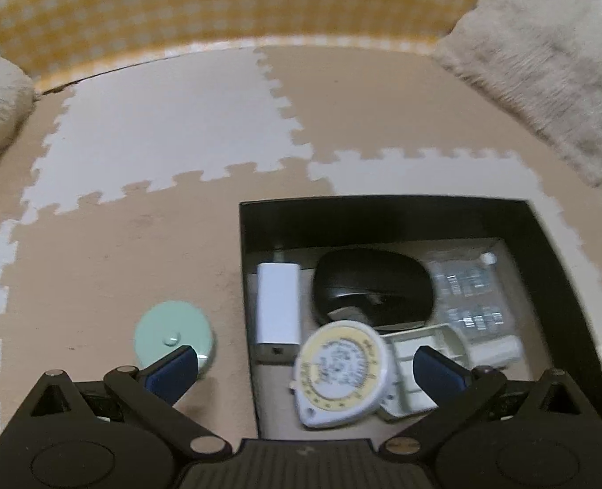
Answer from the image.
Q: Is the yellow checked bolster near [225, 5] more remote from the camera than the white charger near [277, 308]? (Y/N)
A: Y
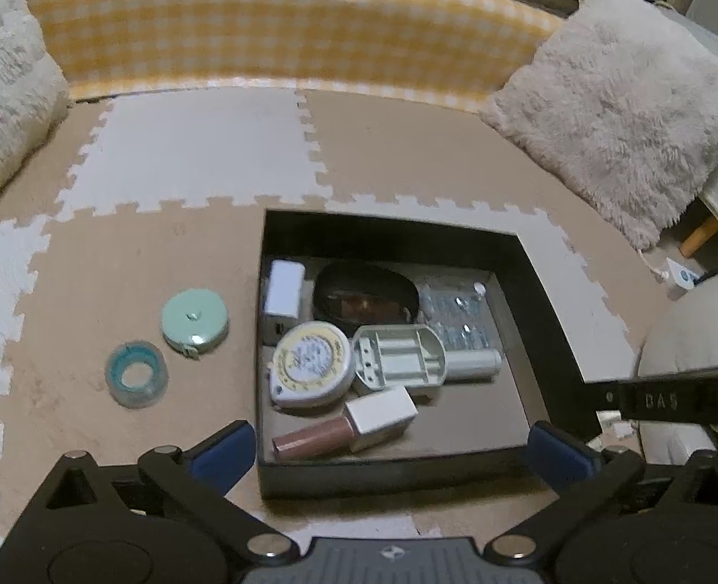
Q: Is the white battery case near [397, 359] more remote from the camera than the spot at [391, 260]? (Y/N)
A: N
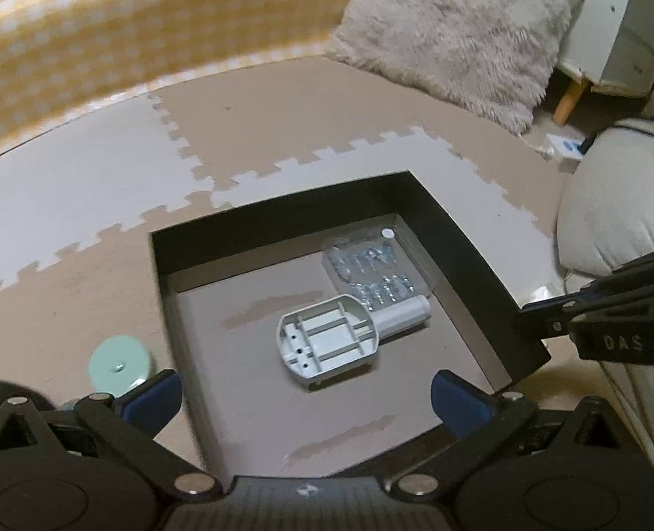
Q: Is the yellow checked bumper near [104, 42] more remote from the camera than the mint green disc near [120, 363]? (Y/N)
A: Y
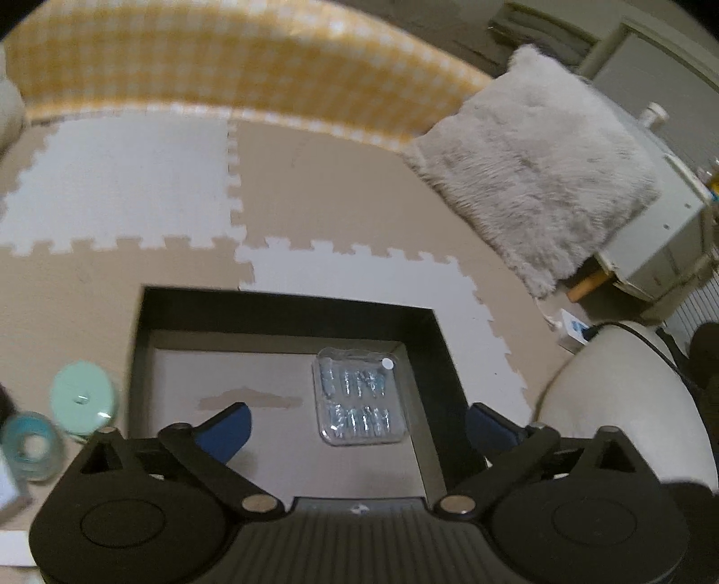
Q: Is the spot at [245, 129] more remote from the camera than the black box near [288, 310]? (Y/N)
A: Y
